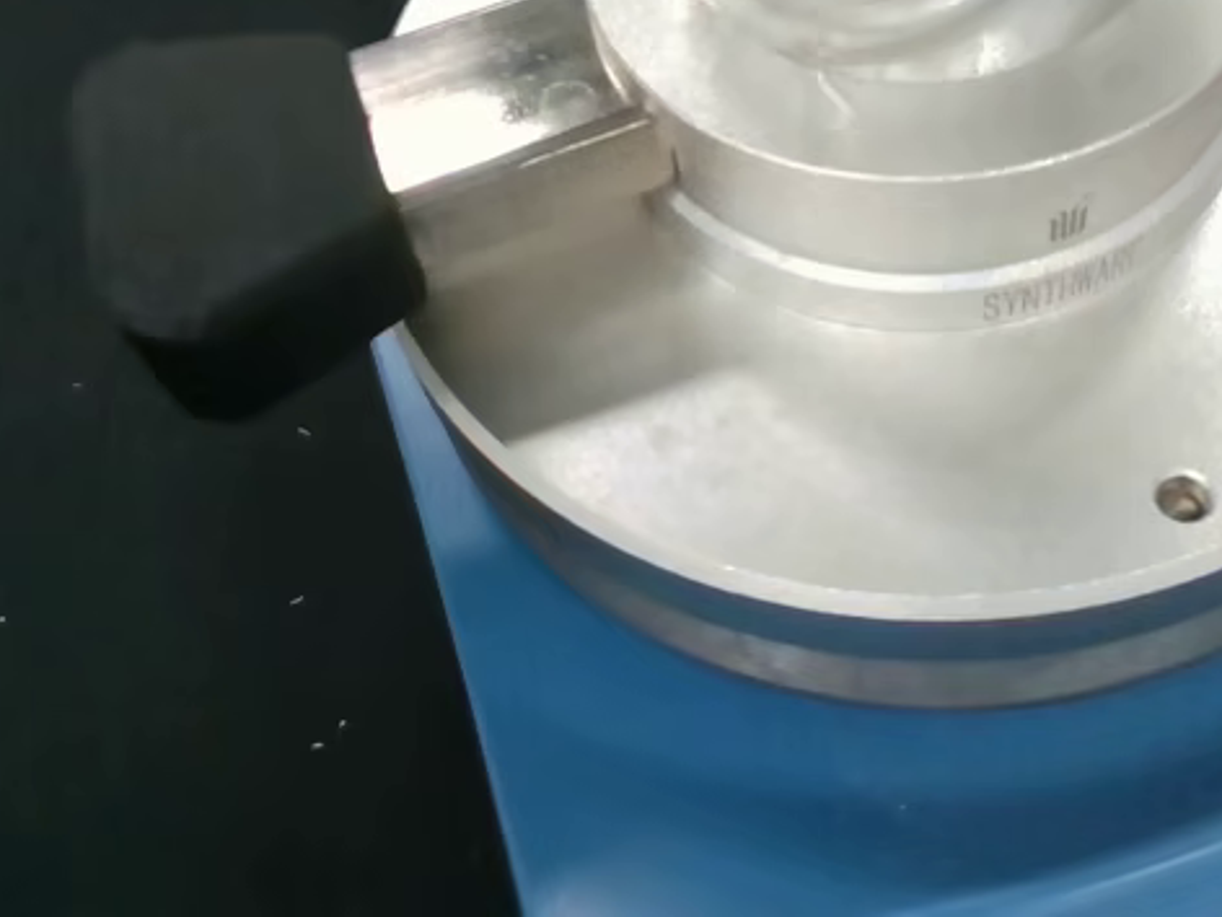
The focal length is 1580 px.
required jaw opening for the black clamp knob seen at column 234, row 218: 3.0 centimetres
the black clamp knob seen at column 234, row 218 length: 4.2 centimetres
